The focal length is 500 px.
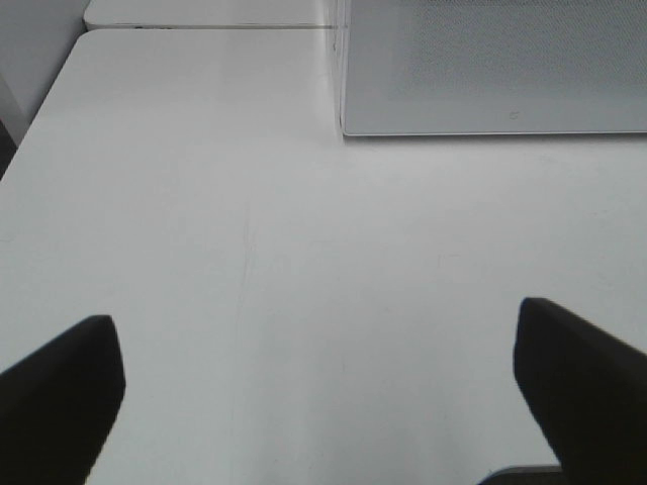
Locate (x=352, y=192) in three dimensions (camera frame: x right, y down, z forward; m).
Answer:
(0.030, -0.028, 0.490)

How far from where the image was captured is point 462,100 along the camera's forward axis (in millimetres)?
497

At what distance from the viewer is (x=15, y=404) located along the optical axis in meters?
0.082

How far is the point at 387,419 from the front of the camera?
0.345 meters

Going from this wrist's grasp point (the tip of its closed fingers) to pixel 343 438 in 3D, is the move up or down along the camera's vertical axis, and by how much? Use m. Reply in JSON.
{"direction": "down", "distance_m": 0.114}

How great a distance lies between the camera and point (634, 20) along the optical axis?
0.440m

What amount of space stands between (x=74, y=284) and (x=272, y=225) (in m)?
0.172

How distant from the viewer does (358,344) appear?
38.2 cm

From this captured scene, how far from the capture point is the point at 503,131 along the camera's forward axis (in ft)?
1.733

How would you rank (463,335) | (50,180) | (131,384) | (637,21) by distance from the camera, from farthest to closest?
(50,180) → (637,21) → (463,335) → (131,384)

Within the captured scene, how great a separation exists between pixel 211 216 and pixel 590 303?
1.096 ft

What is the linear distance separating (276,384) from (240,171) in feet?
0.754

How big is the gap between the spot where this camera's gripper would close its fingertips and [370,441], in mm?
247

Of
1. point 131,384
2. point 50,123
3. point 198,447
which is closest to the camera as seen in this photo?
point 198,447

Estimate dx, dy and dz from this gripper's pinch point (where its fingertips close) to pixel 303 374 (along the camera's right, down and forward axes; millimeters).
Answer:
(-13, 81, 246)

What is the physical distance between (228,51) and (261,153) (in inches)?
8.20

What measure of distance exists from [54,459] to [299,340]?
0.297m

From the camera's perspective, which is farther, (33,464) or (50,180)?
(50,180)

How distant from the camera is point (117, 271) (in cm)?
42.6

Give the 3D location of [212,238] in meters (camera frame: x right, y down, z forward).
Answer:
(-0.098, 0.017, 0.450)

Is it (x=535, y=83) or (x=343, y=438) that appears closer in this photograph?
(x=343, y=438)

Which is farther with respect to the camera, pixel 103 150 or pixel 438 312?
pixel 103 150

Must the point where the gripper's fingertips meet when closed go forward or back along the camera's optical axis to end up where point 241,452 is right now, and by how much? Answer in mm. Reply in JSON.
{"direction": "forward", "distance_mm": 210}

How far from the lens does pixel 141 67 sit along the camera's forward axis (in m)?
0.633

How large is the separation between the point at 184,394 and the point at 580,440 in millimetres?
309

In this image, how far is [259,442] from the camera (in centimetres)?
33.5

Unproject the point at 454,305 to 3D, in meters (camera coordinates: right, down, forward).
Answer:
(0.107, 0.069, 0.405)
